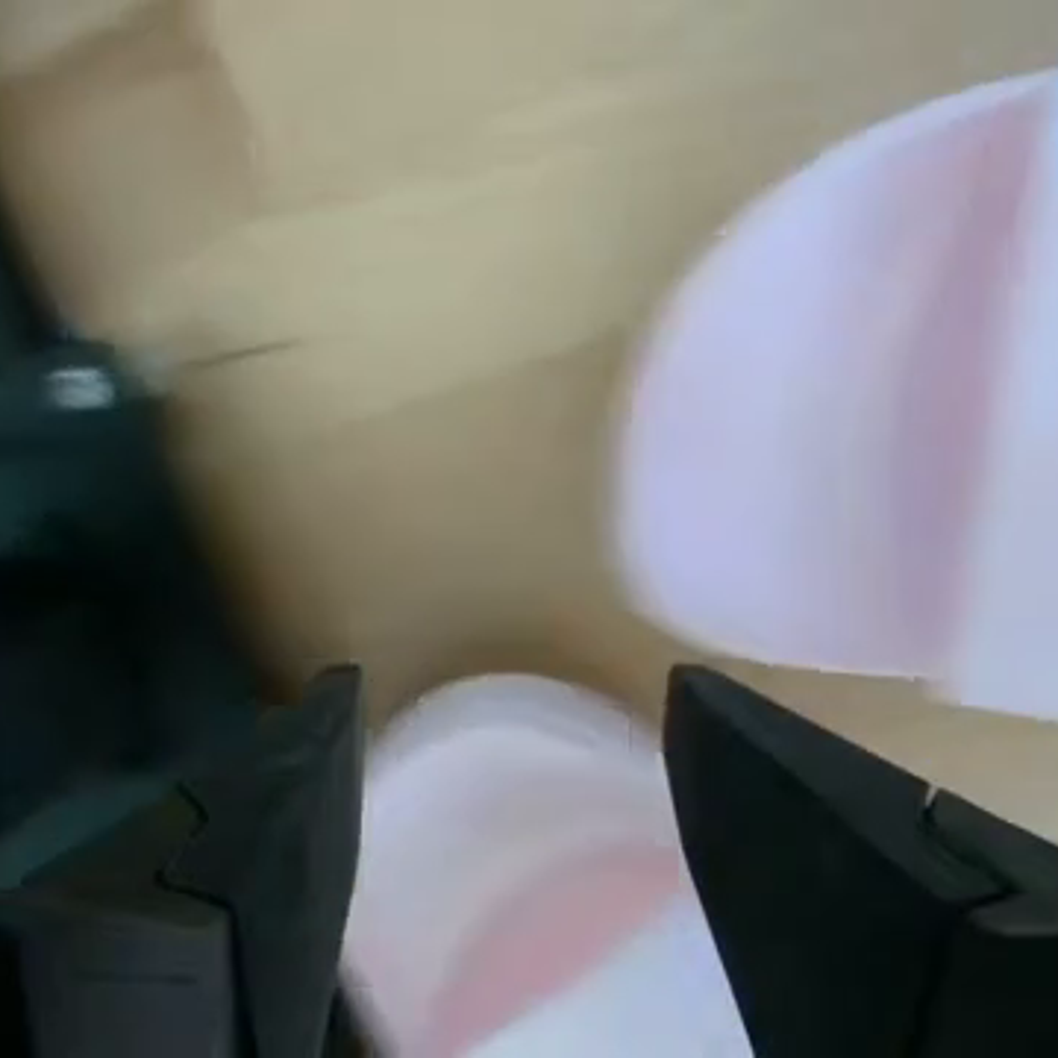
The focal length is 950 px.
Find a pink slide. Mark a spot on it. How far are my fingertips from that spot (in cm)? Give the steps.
Where the fingertips would meet: at (493, 705), depth ≈ 11.0 cm
Pink slide: at (980, 445), depth ≈ 14.6 cm
Ahead = object depth - fingertip depth = 14.6 - 11.0 = 3.6 cm
Right of the fingertips ≈ 7.9 cm
Down from the fingertips ≈ -3.3 cm
Distance = √(ahead² + right² + down²) = √(3.6² + 7.9² + (-3.3)²) = 9.3 cm
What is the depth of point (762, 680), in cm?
19.6
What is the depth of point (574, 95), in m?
0.174
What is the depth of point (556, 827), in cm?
21.8
